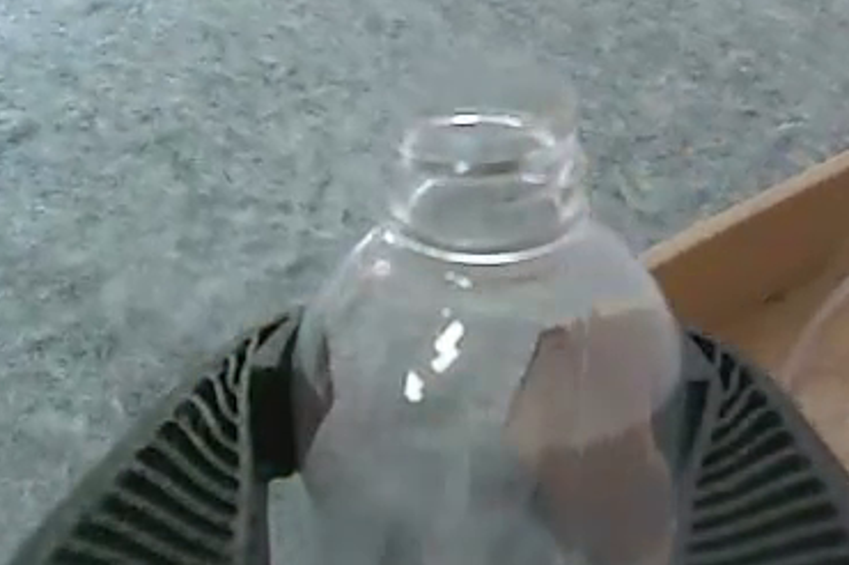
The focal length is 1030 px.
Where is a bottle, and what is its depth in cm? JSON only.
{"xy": [489, 350], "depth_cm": 11.1}
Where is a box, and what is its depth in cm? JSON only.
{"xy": [744, 276], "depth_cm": 28.5}
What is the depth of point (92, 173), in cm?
29.5
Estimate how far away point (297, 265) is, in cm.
28.4
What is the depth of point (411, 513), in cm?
11.5
